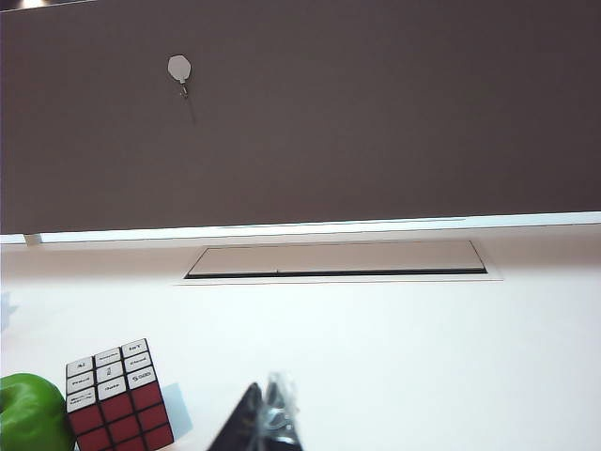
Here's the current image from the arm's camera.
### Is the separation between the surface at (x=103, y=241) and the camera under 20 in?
nope

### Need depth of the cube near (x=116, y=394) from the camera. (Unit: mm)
approximately 279 mm

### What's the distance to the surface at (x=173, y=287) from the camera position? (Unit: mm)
approximately 526 mm

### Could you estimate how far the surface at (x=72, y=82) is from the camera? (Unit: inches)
approximately 23.1 in

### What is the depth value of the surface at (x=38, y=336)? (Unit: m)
approximately 0.453 m

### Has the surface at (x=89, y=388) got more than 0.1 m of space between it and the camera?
yep

